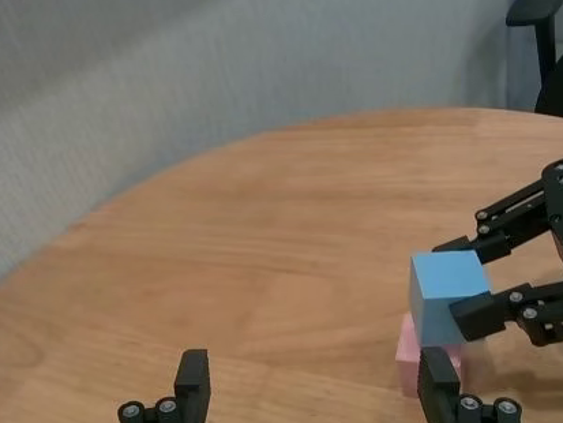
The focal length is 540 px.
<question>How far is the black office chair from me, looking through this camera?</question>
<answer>102.4 cm</answer>
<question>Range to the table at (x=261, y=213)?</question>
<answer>43.9 cm</answer>
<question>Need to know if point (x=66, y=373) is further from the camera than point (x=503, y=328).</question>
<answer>yes</answer>
